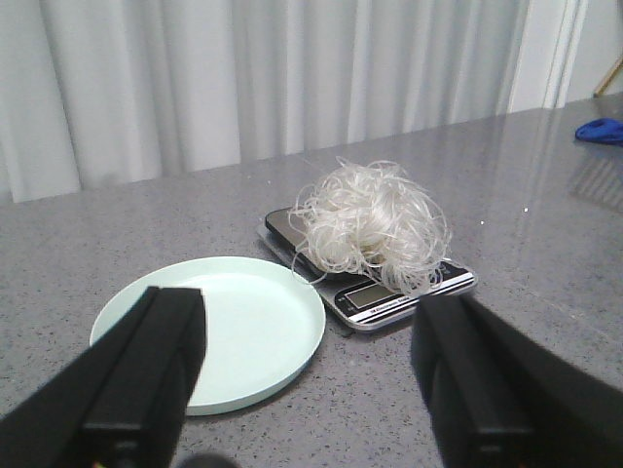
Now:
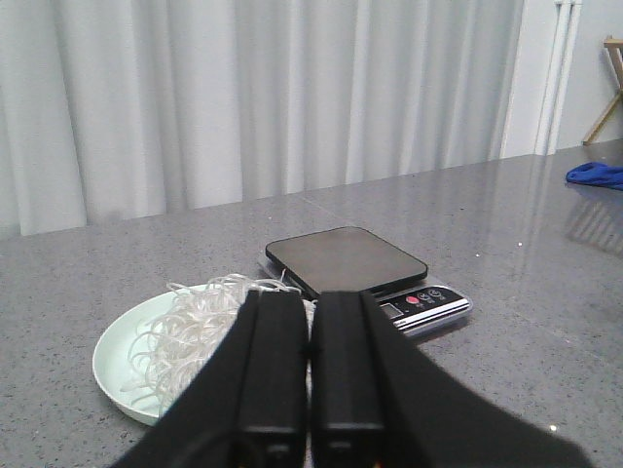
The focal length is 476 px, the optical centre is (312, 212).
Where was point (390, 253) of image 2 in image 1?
hidden
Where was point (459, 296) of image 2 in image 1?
[464, 270]
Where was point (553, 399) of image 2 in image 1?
hidden
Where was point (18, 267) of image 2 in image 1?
[12, 237]
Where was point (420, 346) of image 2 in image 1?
hidden
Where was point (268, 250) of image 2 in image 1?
[267, 220]
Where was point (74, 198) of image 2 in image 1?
[66, 163]
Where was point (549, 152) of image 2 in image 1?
[558, 105]
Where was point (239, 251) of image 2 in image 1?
[238, 218]
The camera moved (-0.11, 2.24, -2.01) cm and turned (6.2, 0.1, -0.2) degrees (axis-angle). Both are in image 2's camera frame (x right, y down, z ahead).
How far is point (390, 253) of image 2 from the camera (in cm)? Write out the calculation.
Match in image 1: hidden, so can't triangulate
Depth by eye ≈ 53.3 cm
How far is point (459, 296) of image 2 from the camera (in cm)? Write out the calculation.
Match in image 1: (464, 270)
Lens distortion: small
Without the rotation = (464, 270) rotated by (-6.2, -0.1, 0.2) degrees = (466, 324)
Disparity in y = 324 − 296 = 28 px
Pixels from centre = 324 − 212 = 112 px
Depth = (focal length × move down − pixels from centre × move ahead) ÷ disparity = (476 × 2.24 − 112 × (-2.01)) ÷ 28 = (1066.24 − (-225.12)) ÷ 28 = 1291.36 ÷ 28 = 46.1 cm
